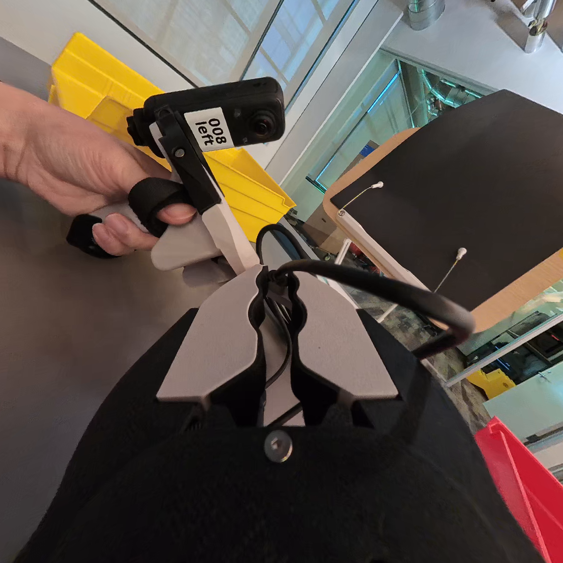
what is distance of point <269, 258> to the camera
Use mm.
437 mm.
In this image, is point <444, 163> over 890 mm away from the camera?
No.
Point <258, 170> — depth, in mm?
469 mm.
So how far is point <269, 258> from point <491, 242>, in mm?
340 mm.
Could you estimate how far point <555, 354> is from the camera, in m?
4.190 m.
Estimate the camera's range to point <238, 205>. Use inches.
13.8 in.
